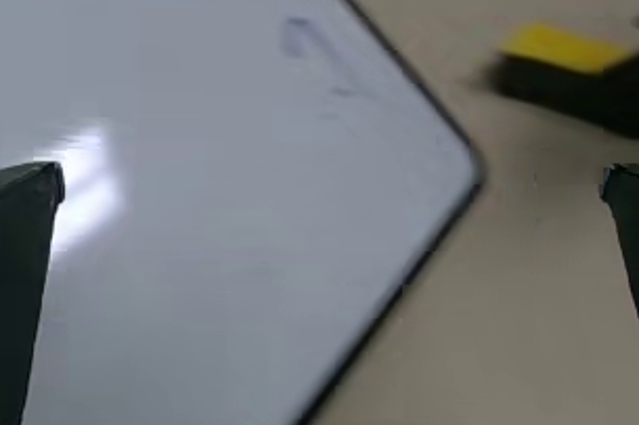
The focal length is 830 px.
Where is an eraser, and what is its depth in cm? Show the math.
Position in the image: (566, 49)
Opposite edges: (510, 36), (620, 62)
Size in the image = sqrt((620 - 510)**2 + (62 - 36)**2) = 113 px
Physical size ~ 4.4 cm
Distance from the camera = focal length * physical size / size in the image = 830 * 4.4 / 113 = 32.3 cm
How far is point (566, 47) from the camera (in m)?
0.331
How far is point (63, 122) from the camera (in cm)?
19.4
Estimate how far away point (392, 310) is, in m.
0.233
